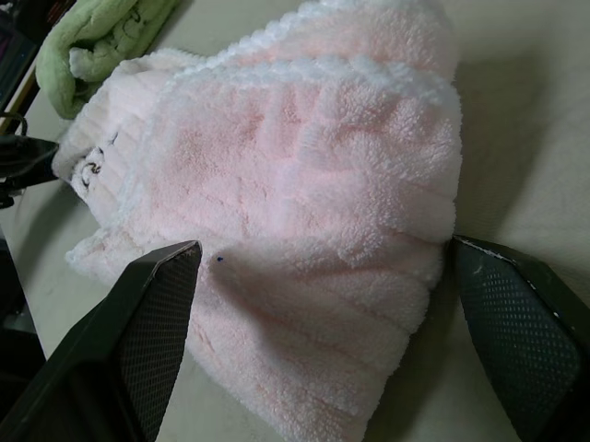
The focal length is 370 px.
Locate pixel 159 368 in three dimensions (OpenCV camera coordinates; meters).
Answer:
(-0.026, 0.029, 0.072)

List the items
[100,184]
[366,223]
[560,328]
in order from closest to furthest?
[560,328] → [366,223] → [100,184]

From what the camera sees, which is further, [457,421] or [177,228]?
[177,228]

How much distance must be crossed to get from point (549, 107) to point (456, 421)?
8.2 cm

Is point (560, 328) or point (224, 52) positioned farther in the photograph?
point (224, 52)

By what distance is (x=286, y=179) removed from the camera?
9.9 centimetres

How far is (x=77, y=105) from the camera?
31.7 centimetres

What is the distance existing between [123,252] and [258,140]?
7.5 centimetres

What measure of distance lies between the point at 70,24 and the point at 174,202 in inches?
9.87

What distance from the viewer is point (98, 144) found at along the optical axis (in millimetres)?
246

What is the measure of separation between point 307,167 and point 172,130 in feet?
0.217

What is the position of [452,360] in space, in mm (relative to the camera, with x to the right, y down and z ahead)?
(40, 35, 90)

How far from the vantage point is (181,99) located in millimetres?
137

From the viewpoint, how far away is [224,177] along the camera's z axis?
0.384 ft

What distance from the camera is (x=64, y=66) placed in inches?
11.64

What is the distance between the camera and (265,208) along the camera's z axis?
4.05 inches

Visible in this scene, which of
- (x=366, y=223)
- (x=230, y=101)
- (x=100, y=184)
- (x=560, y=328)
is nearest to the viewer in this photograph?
(x=560, y=328)

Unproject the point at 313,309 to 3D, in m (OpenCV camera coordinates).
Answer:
(0.006, 0.021, 0.088)

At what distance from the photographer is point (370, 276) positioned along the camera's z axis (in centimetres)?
8.5

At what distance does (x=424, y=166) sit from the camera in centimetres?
8.2

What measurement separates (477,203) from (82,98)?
0.338 metres

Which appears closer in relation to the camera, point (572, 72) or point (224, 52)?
point (572, 72)

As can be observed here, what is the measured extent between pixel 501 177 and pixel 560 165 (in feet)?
0.042
